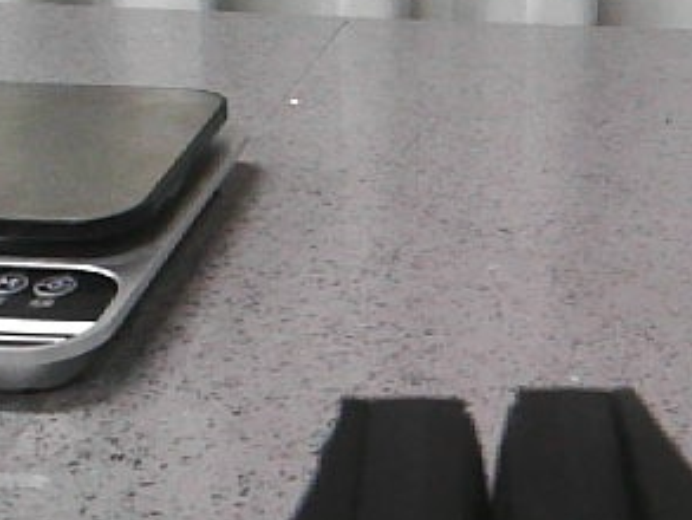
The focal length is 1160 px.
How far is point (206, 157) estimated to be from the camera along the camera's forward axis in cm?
46.4

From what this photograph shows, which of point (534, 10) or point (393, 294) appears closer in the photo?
point (393, 294)

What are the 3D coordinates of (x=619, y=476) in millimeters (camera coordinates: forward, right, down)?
(96, 22, 18)

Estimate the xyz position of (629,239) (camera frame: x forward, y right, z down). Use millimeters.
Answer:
(442, 109, -7)

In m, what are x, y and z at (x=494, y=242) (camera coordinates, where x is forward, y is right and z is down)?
(0.443, 0.057, -0.007)

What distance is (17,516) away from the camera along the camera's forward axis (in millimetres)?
298

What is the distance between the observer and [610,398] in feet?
0.355

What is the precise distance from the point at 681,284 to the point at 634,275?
0.056ft

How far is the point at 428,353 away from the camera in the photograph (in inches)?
14.36

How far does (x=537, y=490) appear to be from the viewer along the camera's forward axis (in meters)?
0.094

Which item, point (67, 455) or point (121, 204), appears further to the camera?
point (121, 204)

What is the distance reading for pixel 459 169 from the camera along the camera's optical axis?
1.699ft

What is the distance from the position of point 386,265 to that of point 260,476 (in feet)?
0.433

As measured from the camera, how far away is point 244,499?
0.989ft

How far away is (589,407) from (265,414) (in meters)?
0.236

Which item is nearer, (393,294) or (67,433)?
(67,433)

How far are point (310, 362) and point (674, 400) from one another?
11.0cm

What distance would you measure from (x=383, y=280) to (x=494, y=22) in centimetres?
41.9

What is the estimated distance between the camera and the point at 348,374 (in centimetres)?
35.5

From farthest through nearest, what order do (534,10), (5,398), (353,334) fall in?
(534,10) > (353,334) > (5,398)

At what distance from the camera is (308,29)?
2.504 ft

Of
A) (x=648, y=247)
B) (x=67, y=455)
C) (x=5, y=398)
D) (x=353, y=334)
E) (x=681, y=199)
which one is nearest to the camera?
(x=67, y=455)

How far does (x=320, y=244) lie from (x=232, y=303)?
0.185ft
